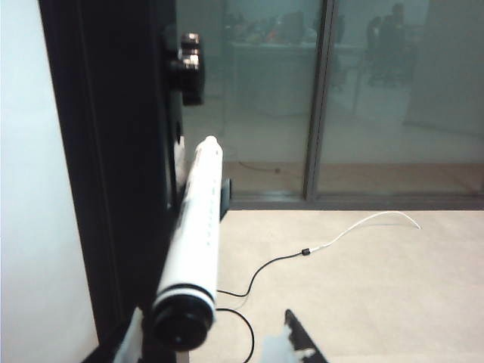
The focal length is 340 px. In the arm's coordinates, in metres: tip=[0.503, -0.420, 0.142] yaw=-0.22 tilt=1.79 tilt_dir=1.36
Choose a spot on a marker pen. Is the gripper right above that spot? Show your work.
Marker pen: at (195, 228)
Spot straight below the gripper: (214, 314)
Offset right in the image ≈ -0.008 m
Offset up in the image ≈ 0.019 m
Image right, in the arm's axes = (cos(yaw), sin(yaw)) = (cos(-0.22), sin(-0.22)) = (0.976, -0.218)
Image up, in the arm's axes = (-sin(yaw), cos(yaw)) = (0.218, 0.976)
Move = offset right × image right + offset up × image up = -0.008 × (0.976, -0.218) + 0.019 × (0.218, 0.976) = (-0.004, 0.020) m
Goal = tip + move = (0.503, -0.420) + (-0.004, 0.020) = (0.499, -0.400) m
Distance to move = √((-0.004)² + 0.020²) = 0.02040 m
Lined up (within 0.02 m)? 0.02040 ≥ 0.02, so no
